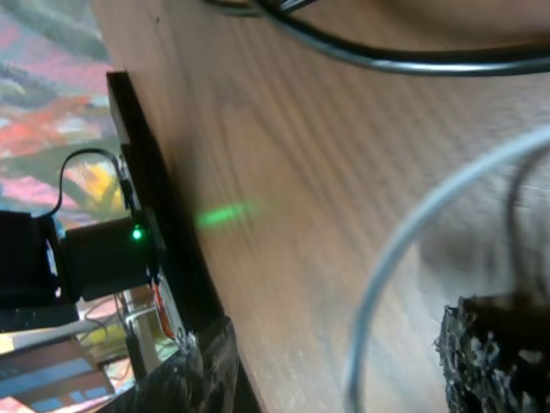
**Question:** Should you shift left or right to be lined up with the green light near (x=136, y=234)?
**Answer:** left

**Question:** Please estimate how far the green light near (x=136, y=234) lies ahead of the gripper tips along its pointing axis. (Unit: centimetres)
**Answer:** 21.3 centimetres

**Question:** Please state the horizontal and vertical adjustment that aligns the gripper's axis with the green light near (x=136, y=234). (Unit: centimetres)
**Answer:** left 16.5 centimetres; down 7.9 centimetres

